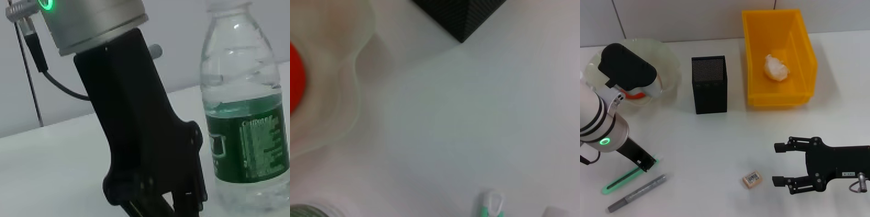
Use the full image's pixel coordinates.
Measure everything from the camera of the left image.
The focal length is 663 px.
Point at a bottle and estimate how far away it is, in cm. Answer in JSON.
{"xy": [244, 103], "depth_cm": 48.8}
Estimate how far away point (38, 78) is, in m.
0.870
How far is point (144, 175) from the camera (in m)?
0.383
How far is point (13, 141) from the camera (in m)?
0.839
